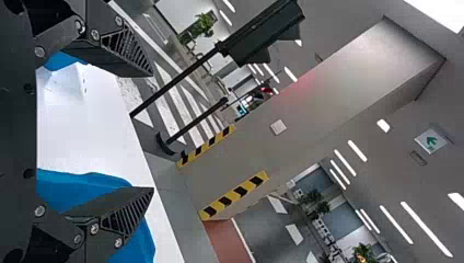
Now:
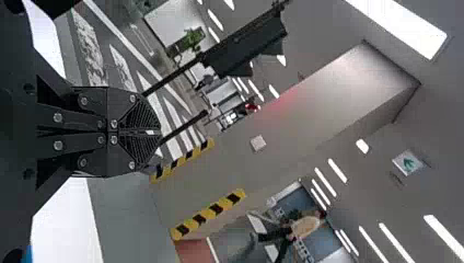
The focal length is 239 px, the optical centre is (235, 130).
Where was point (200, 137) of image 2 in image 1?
[219, 124]
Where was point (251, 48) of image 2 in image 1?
[268, 34]
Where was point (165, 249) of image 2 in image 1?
[196, 228]
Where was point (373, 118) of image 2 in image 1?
[394, 98]
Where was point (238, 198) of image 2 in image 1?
[261, 181]
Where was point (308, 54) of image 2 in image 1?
[324, 33]
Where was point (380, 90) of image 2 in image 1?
[401, 68]
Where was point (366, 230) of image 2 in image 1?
[387, 209]
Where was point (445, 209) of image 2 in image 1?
out of view
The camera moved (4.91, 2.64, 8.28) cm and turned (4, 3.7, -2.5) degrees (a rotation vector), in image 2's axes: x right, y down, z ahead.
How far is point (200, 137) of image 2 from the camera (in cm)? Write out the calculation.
Match in image 1: (219, 124)
Lens distortion: small
Without the rotation = (219, 124) rotated by (-4, -3.7, 2.5) degrees = (203, 140)
Shift in x = 203 - 200 = 3 px, too small to triangulate
Depth by eye ≈ 687.3 cm
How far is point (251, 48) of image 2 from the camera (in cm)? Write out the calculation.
Match in image 1: (268, 34)
Lens distortion: small
Without the rotation = (268, 34) rotated by (-4, -3.7, 2.5) degrees = (255, 55)
Shift in y = 55 - 48 = 7 px, too small to triangulate
Depth by eye ≈ 204.3 cm
